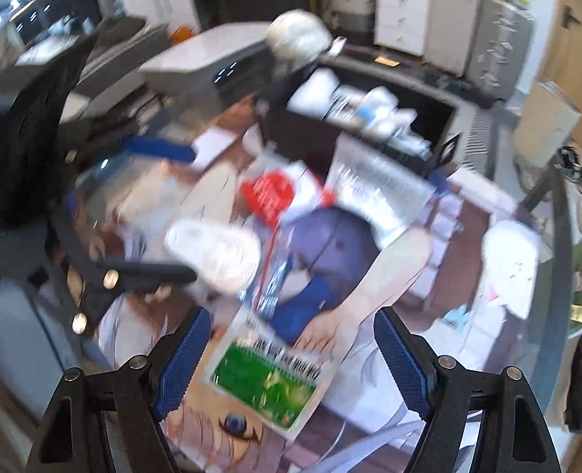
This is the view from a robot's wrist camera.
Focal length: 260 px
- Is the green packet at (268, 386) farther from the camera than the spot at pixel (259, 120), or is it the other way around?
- the spot at pixel (259, 120)
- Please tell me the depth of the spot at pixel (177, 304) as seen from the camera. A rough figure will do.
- 199 millimetres
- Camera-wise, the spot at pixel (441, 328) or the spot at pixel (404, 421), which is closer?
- the spot at pixel (404, 421)
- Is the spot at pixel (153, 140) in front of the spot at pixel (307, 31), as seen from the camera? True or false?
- true
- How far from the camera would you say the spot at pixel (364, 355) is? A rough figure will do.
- 166 millimetres
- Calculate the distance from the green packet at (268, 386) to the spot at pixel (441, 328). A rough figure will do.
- 139 millimetres
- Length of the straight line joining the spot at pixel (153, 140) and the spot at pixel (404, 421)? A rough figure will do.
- 278 millimetres
